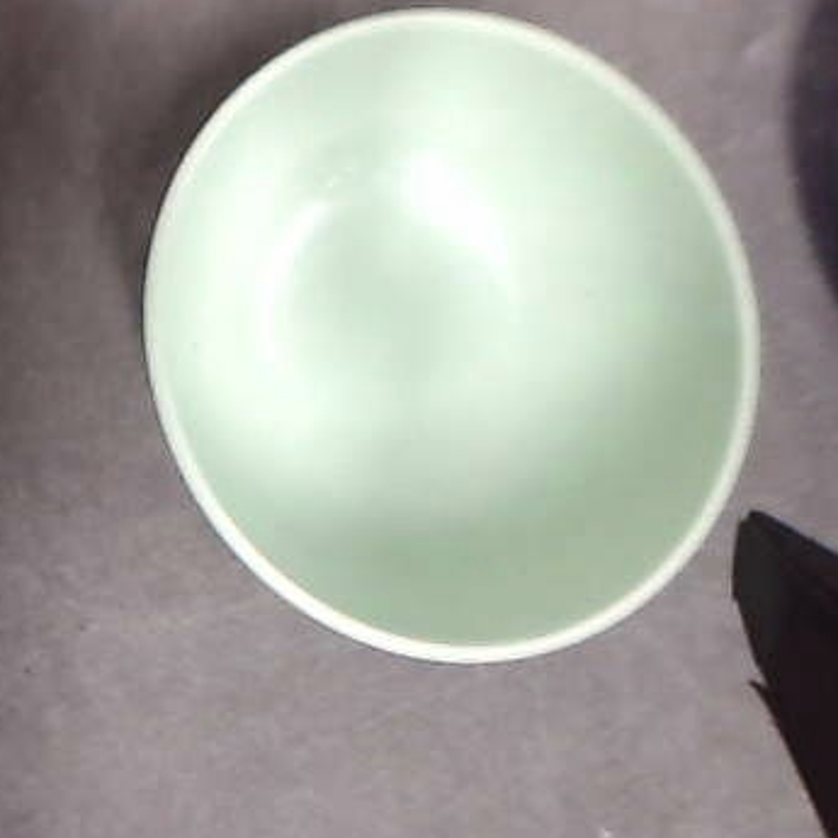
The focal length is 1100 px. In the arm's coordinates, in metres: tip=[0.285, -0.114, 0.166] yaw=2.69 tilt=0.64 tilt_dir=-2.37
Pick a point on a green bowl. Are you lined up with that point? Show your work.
Green bowl: at (450, 309)
Where the gripper would land, going straight down: (183, 551)
Gap right in the image ≈ 0.068 m
Gap up in the image ≈ 0.061 m
Image right, in the arm's axes = (cos(yaw), sin(yaw)) = (cos(2.69), sin(2.69)) = (-0.900, 0.436)
Image up, in the arm's axes = (-sin(yaw), cos(yaw)) = (-0.436, -0.900)
Move = gap right × image right + gap up × image up = 0.068 × (-0.900, 0.436) + 0.061 × (-0.436, -0.900) = (-0.088, -0.025) m
New position = tip + move = (0.285, -0.114) + (-0.088, -0.025) = (0.197, -0.139) m
Distance to move = √((-0.088)² + (-0.025)²) = 0.091 m
Lined up (within 0.02 m)? 0.091 ≥ 0.02, so no
